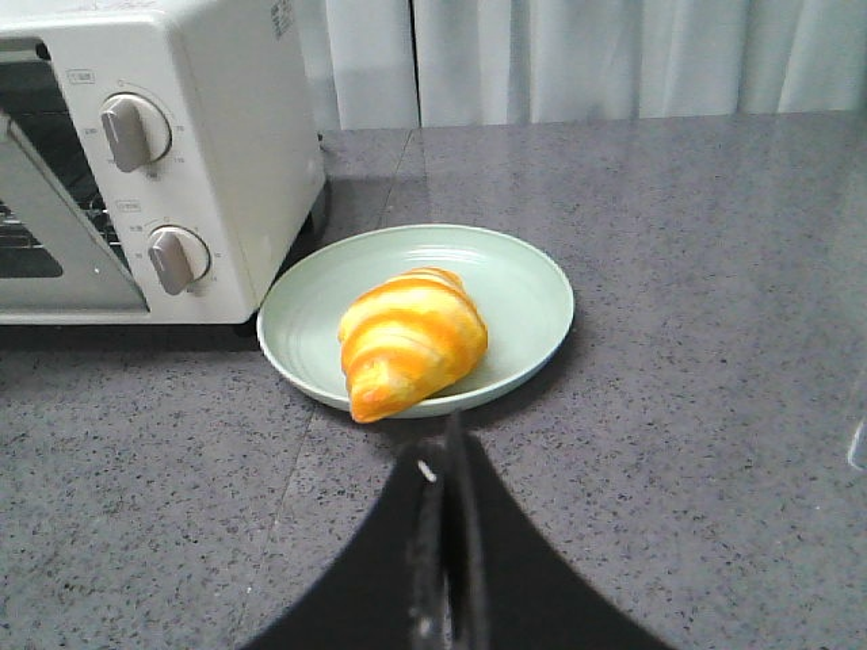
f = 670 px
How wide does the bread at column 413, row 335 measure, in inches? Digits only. 3.1
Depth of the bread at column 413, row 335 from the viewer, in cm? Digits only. 33.8
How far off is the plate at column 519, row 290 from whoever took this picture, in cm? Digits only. 44.9
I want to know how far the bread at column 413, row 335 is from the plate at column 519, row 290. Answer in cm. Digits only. 13.3
